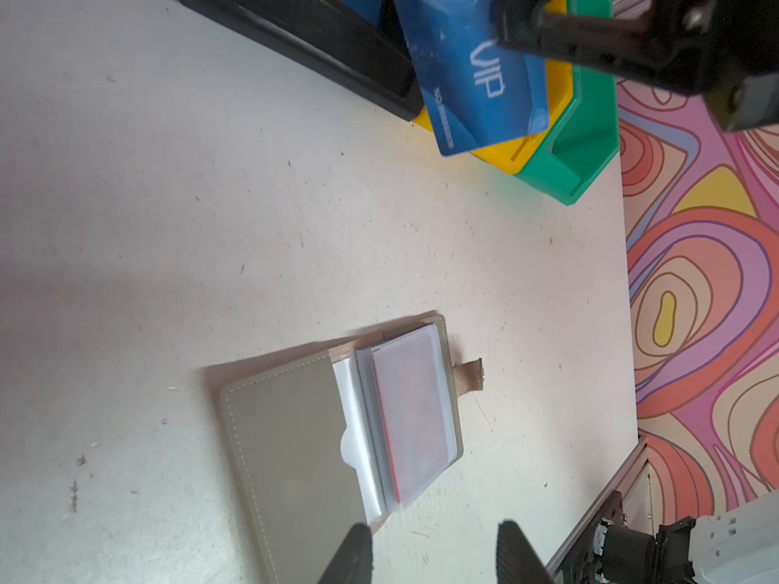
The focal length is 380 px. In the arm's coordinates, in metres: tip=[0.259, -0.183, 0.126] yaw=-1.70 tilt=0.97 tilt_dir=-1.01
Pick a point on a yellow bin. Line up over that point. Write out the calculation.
Yellow bin: at (507, 155)
Spot straight below the gripper: (246, 473)
Gap right in the picture ≈ 0.176 m
Gap up in the picture ≈ 0.193 m
Picture right, in the arm's axes = (cos(yaw), sin(yaw)) = (cos(-1.70), sin(-1.70)) = (-0.129, -0.992)
Picture up, in the arm's axes = (-sin(yaw), cos(yaw)) = (0.992, -0.129)
Move = gap right * picture right + gap up * picture up = 0.176 * (-0.129, -0.992) + 0.193 * (0.992, -0.129) = (0.169, -0.199) m
Goal = tip + move = (0.259, -0.183) + (0.169, -0.199) = (0.428, -0.382) m
Length of the move = sqrt(0.169^2 + (-0.199)^2) = 0.261 m
Lined up before the move (within 0.02 m)? 0.261 >= 0.02, so no
